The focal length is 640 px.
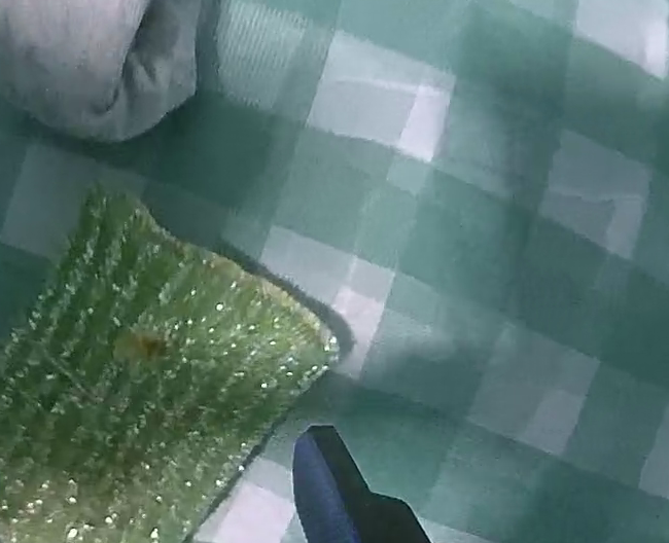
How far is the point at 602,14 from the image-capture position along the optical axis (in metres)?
0.178

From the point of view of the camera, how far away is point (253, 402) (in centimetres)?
15.8

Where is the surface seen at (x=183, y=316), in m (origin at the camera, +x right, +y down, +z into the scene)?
(-0.037, 0.011, 0.155)

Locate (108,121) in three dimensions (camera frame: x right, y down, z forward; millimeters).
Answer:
(-51, -35, 136)

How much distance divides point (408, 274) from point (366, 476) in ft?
0.188

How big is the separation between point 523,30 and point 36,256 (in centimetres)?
15.7

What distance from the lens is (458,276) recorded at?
0.175 metres

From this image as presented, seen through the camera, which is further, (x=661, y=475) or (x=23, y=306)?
(x=661, y=475)

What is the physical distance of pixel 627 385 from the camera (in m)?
0.183

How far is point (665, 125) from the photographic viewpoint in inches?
7.17

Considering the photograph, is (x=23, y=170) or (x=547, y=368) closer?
(x=23, y=170)

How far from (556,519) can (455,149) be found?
0.116 meters

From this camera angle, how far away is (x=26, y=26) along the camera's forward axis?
0.415 ft

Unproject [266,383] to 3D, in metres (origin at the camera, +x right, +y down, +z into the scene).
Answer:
(-0.017, 0.028, 0.159)

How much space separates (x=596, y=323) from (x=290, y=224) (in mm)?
97

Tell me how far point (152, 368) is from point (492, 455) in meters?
0.101

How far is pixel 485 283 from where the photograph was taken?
0.577 feet

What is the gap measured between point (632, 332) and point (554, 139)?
62 millimetres

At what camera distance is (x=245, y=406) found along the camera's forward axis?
6.22 inches

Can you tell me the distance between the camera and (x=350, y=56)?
17.0 cm
